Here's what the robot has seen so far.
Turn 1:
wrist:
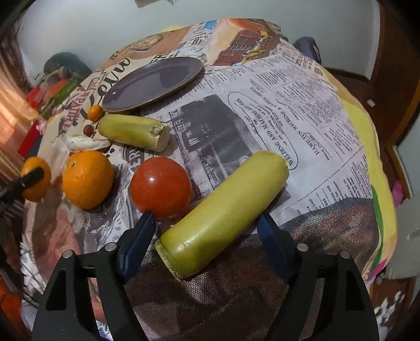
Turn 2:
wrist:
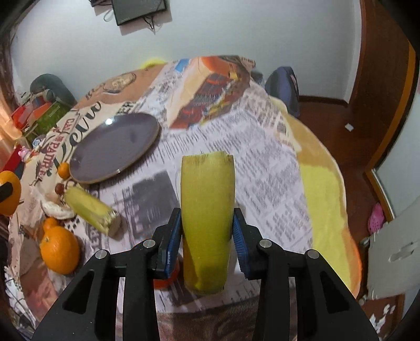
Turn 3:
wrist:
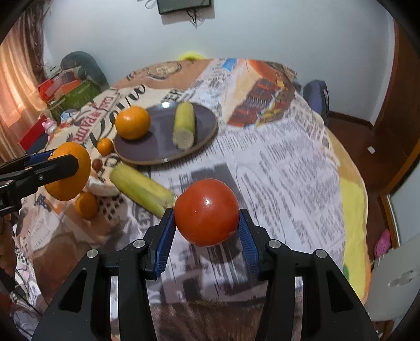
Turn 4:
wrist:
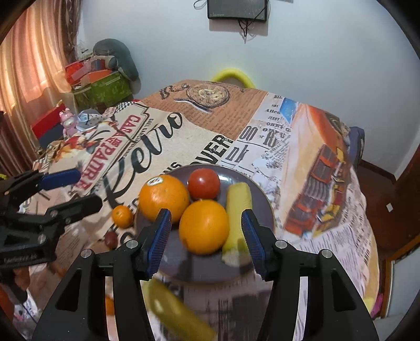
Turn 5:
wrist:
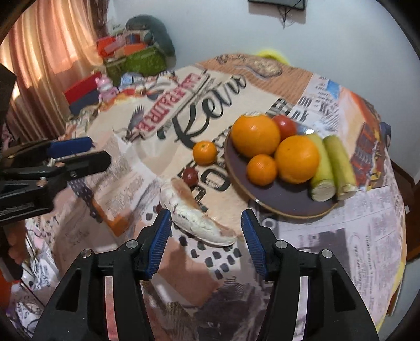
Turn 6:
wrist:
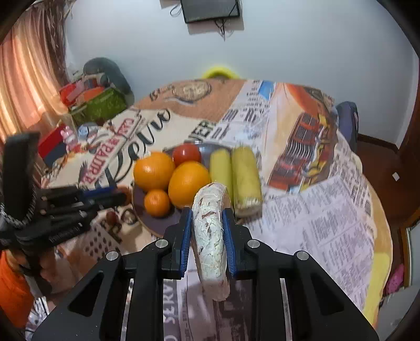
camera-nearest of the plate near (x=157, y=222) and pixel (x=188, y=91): plate near (x=157, y=222)
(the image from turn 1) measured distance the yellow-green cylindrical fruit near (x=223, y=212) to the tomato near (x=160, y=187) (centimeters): 4.4
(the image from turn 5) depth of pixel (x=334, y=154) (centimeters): 17.7
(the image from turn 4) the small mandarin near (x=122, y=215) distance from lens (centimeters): 20.7
